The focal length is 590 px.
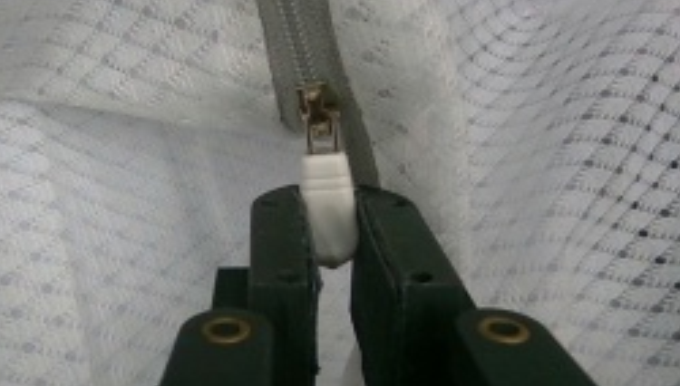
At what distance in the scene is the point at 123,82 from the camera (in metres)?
0.116

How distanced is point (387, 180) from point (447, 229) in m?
0.014

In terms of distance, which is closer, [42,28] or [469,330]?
[469,330]

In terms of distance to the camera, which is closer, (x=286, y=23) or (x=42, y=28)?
(x=286, y=23)

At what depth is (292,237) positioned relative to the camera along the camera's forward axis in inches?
3.15

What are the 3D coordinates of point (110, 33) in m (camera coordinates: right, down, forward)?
(-0.045, -0.031, 0.112)

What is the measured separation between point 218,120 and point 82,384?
2.45 inches

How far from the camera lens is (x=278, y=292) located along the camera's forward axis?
7.0 cm

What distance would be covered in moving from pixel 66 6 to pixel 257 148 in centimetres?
4.6

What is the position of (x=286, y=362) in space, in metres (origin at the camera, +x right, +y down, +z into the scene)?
(-0.007, 0.021, 0.071)

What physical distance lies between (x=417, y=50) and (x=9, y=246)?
0.092m

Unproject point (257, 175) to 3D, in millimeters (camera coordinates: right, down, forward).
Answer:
(-18, -4, 127)

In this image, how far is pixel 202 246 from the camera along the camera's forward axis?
0.134 meters

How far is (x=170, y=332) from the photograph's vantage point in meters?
0.126

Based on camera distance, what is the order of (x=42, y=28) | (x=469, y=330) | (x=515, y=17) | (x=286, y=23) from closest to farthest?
(x=469, y=330) < (x=286, y=23) < (x=42, y=28) < (x=515, y=17)

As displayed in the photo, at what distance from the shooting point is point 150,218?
5.19 inches

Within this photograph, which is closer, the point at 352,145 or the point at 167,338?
the point at 352,145

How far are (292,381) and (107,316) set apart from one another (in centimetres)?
6.7

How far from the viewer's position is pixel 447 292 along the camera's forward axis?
72 mm

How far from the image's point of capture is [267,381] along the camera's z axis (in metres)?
0.057

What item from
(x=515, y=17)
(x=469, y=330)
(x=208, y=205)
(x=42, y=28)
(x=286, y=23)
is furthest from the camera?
(x=515, y=17)

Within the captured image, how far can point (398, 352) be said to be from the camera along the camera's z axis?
0.237 ft

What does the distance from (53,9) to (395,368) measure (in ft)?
0.296
